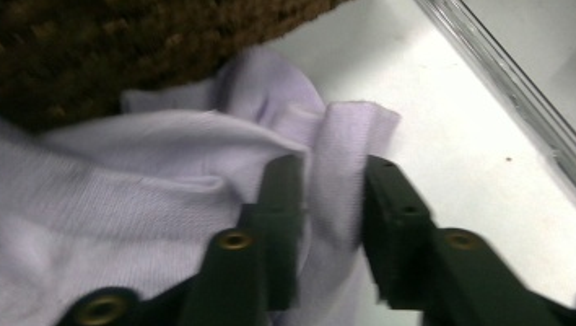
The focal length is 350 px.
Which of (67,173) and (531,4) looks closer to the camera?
(67,173)

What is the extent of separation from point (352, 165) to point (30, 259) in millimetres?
83

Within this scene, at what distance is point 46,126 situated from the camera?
0.09 metres

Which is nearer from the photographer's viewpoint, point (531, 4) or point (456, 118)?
point (456, 118)

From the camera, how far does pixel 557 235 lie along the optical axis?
0.14m

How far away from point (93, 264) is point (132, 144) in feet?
0.10

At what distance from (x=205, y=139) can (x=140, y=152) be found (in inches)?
0.69

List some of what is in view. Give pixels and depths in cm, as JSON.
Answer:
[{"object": "pale lavender cloth", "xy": [137, 212], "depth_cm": 9.2}, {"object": "wicker basket", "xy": [113, 17], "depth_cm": 8.9}]

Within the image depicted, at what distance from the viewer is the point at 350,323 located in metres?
0.10

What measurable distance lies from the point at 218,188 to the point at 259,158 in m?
0.01

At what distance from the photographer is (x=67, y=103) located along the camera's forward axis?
0.10 meters

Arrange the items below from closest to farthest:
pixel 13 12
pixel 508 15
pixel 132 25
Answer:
pixel 13 12 < pixel 132 25 < pixel 508 15

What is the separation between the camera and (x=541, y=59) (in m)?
0.17

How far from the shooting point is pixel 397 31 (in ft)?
0.51

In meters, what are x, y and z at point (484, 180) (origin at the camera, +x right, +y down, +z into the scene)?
(0.079, 0.007, 0.140)

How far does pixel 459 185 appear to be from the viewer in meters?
0.14

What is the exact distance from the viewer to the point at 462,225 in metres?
0.13

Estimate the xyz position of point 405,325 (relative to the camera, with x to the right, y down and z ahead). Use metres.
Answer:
(0.040, 0.054, 0.117)
